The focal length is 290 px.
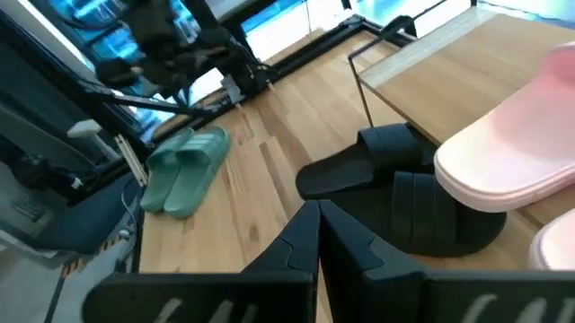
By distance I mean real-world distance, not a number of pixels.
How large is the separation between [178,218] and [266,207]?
0.709ft

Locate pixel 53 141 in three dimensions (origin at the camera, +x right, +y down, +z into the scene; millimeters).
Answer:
(-1215, -109, 1452)

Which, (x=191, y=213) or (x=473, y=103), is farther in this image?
(x=191, y=213)

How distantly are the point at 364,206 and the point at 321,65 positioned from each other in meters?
0.48

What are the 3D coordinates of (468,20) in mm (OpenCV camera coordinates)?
(239, -197, 398)

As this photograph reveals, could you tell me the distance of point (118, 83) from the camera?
0.43 metres

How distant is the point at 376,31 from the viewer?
0.78 m

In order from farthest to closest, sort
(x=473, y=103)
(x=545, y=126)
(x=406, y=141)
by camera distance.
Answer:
(x=406, y=141) > (x=473, y=103) > (x=545, y=126)

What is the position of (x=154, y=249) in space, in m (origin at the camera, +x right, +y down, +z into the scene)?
(-0.285, 0.177, 0.588)

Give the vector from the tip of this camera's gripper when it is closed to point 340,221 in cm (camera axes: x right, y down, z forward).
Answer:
(0.3, -0.1, -2.4)

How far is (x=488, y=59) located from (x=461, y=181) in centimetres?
21.2

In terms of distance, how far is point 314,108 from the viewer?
0.67m

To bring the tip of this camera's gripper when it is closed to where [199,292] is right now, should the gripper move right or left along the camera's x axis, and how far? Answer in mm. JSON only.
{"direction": "left", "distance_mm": 22}

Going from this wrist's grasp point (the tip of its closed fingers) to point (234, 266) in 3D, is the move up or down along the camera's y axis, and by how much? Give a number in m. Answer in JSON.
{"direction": "down", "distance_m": 0.152}

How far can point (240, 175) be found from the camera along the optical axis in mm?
628

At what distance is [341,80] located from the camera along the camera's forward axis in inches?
27.64

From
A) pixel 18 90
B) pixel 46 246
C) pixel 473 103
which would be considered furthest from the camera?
pixel 18 90

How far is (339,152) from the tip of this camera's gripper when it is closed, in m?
0.43

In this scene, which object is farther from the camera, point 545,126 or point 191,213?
point 191,213

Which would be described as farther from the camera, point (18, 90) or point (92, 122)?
point (18, 90)

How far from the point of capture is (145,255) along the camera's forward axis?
588mm

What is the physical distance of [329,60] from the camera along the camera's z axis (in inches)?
31.00

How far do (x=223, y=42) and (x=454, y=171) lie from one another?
0.37 metres

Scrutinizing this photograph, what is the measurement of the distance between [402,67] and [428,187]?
0.535 feet

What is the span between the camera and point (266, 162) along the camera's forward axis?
0.62 meters

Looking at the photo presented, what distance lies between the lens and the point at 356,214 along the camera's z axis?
429mm

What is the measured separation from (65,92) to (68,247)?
37.27 inches
